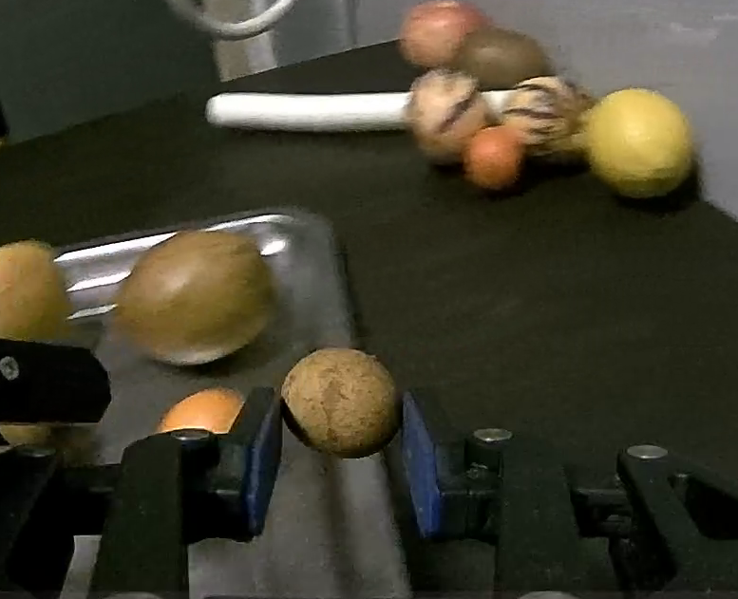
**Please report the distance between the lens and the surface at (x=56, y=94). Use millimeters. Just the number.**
1055

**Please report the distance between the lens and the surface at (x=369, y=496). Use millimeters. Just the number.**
213

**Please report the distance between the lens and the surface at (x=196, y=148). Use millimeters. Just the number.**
449

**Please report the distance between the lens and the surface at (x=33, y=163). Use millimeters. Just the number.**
469

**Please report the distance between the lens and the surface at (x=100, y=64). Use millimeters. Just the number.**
1053

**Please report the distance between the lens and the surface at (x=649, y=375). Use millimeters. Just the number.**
253

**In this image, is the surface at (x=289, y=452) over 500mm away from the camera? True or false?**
False.

